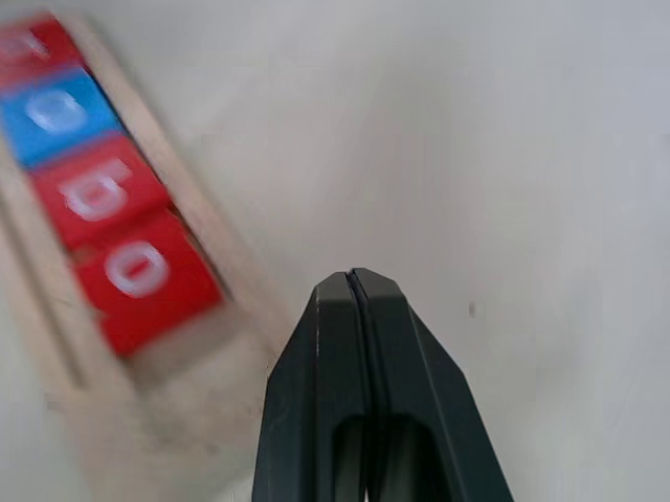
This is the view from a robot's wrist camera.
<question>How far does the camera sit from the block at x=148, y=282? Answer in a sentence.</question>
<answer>It's about 4.7in away.</answer>
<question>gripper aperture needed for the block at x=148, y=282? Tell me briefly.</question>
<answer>roughly 1.2in</answer>
